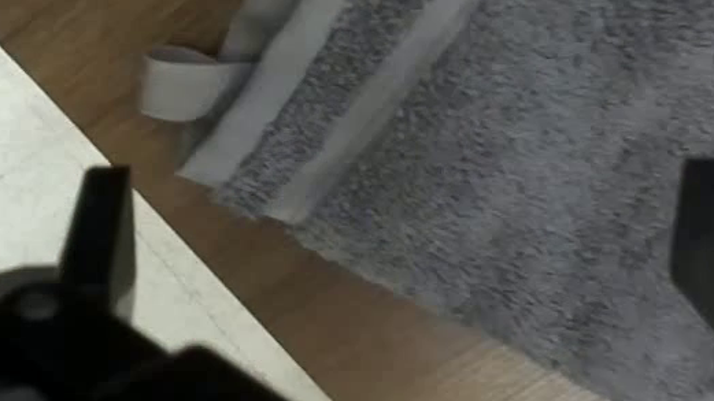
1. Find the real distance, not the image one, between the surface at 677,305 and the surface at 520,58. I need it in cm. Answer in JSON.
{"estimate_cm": 8.5}
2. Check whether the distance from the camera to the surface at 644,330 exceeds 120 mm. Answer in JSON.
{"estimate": true}
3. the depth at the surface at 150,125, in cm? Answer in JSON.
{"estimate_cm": 26.9}
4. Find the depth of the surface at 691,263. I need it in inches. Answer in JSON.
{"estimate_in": 6.1}
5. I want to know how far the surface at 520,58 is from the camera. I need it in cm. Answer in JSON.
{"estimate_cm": 25.2}
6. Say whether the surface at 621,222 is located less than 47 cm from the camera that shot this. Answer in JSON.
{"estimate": true}
